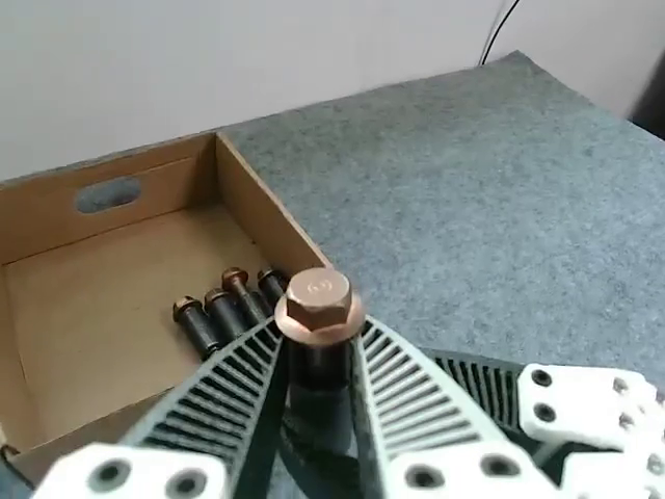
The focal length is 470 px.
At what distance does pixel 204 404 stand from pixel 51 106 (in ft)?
1.371

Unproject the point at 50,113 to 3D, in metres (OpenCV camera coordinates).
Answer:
(-0.242, -0.115, 0.419)

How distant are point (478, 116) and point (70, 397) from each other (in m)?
0.474

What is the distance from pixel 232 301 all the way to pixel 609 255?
0.325 meters

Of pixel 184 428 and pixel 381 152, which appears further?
pixel 381 152

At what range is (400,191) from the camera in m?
0.425

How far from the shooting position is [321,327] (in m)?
0.114

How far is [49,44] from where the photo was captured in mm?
379

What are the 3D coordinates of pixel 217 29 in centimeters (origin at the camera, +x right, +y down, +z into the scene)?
(-10.2, -20.5, 45.4)

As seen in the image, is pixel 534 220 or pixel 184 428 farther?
pixel 534 220

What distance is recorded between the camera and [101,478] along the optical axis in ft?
0.223

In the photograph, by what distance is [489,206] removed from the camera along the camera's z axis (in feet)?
1.414

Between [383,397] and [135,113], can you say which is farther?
[135,113]

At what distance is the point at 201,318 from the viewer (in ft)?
1.028

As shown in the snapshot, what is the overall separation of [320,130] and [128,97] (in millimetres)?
185

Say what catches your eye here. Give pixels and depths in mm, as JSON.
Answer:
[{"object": "copper bolt", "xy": [319, 301], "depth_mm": 110}]

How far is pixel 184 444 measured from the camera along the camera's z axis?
81mm

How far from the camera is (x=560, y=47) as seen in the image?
75.0 cm
